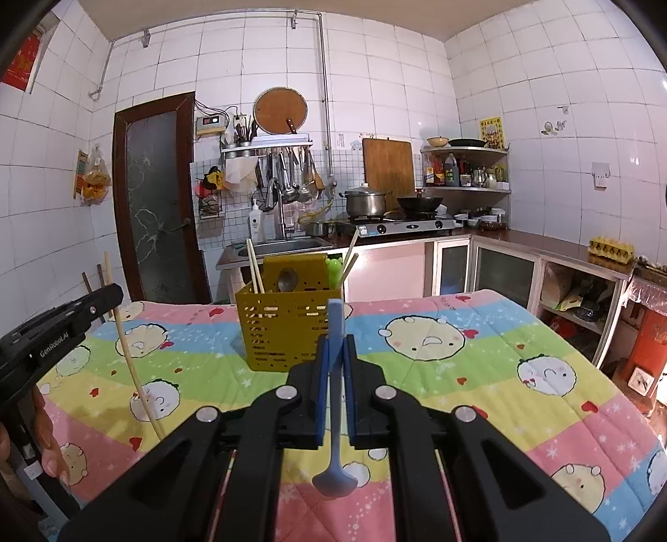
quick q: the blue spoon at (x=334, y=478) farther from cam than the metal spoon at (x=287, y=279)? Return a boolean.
false
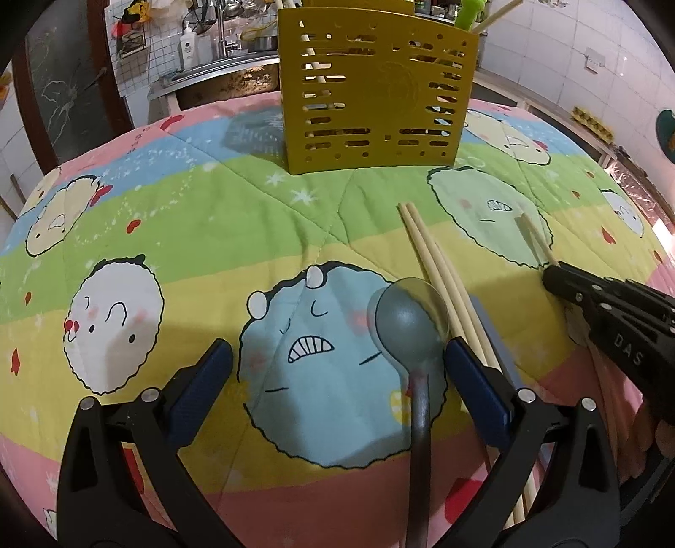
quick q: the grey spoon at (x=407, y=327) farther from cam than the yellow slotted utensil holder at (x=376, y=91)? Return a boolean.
false
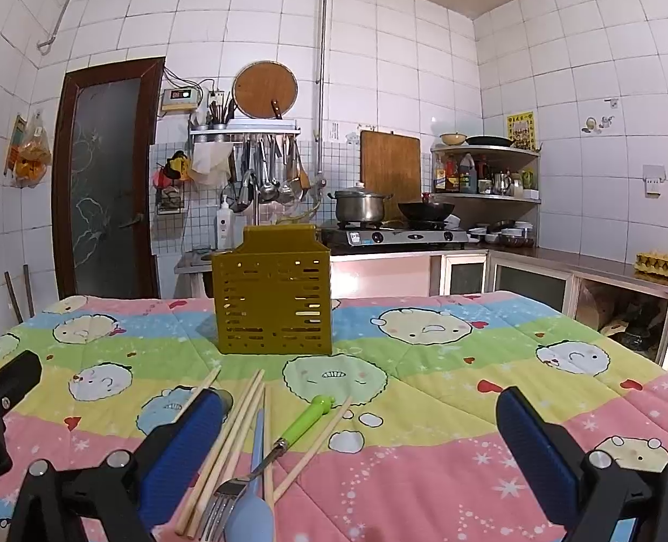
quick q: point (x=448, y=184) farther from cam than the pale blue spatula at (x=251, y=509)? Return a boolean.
true
